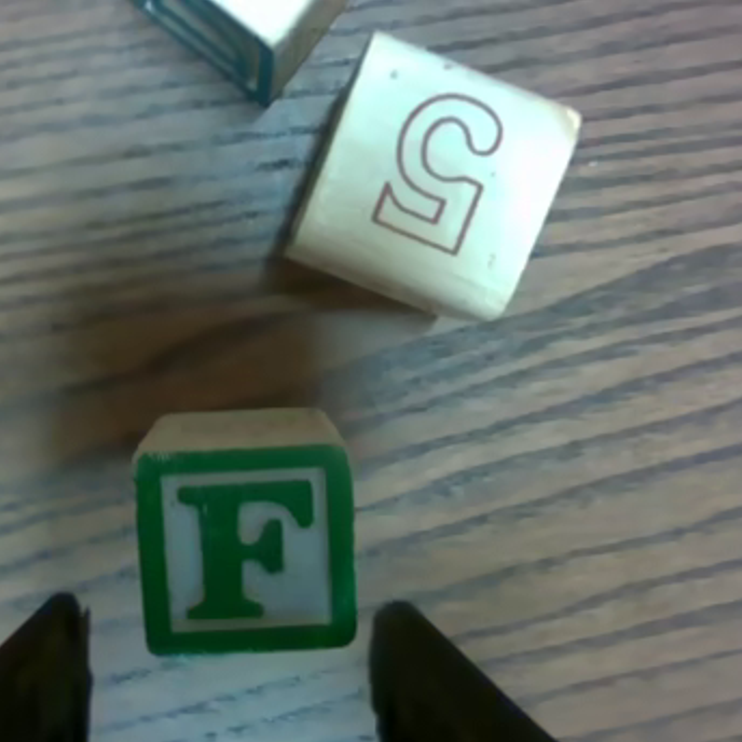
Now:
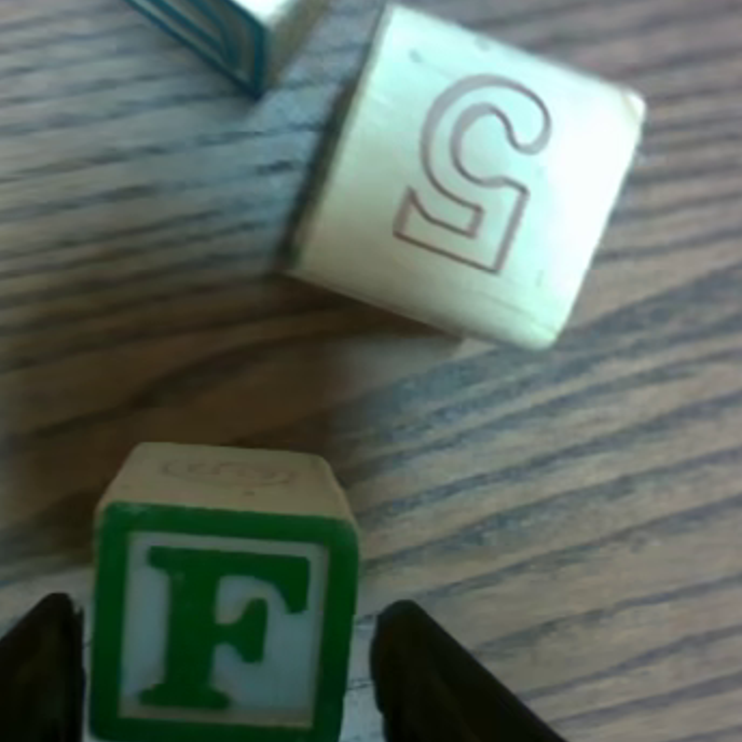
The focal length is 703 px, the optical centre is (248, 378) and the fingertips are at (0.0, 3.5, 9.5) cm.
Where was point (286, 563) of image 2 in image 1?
[292, 486]
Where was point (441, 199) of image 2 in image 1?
[411, 192]
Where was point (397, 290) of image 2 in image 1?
[375, 267]
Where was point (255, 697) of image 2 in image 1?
[281, 602]
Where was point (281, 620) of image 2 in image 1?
[294, 534]
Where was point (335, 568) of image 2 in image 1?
[332, 486]
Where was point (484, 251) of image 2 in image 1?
[446, 235]
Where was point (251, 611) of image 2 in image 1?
[268, 530]
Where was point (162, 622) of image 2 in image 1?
[196, 549]
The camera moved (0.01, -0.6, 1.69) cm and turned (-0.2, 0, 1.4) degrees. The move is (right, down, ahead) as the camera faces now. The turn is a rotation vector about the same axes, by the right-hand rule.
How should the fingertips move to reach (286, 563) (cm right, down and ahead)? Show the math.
In image 1: (292, 486)
Lens distortion: small
Corrected for the turn = (292, 486) rotated by (0.2, 0, -1.4) degrees = (295, 482)
Parallax in y = 482 - 563 = -81 px
Pixels from centre = 482 - 378 = 104 px
Depth = (focal length * move down - pixels from centre * move ahead) / parallax = (703 * (-0.6) - 104 * 1.69) / (-81) = (-421.8 - 175.76) / (-81) = -597.56 / (-81) = 7.4 cm
Right of the camera = (x - centre x) * depth / focal length = (286 - 248) * 7.4 / 703 = 0.4 cm
Down from the camera = (y - centre y) * depth / focal length = (563 - 378) * 7.4 / 703 = 1.9 cm
Offset = (right, down, depth) - fingertips = (0.4, 1.9, 7.4) - (0.0, 3.5, 9.5) = (0.4, -1.6, -2.1) cm
Would closing now pinch that exact spot? no
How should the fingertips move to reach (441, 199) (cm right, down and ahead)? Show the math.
In image 1: (411, 192)
Lens distortion: small
Corrected for the turn = (411, 192) rotated by (0.2, 0, -1.4) degrees = (407, 185)
Parallax in x = 407 - 441 = -34 px
Pixels from centre = 407 - 248 = 159 px
Depth = (focal length * move right - pixels from centre * move ahead) / parallax = (703 * 0.01 - 159 * 1.69) / (-34) = (7.03 - 268.71) / (-34) = -261.68 / (-34) = 7.7 cm
Right of the camera = (x - centre x) * depth / focal length = (441 - 248) * 7.7 / 703 = 2.1 cm
Down from the camera = (y - centre y) * depth / focal length = (199 - 378) * 7.7 / 703 = -2.0 cm
Offset = (right, down, depth) - fingertips = (2.1, -2.0, 7.7) - (0.0, 3.5, 9.5) = (2.1, -5.5, -1.8) cm
Would closing now pinch that exact spot? no
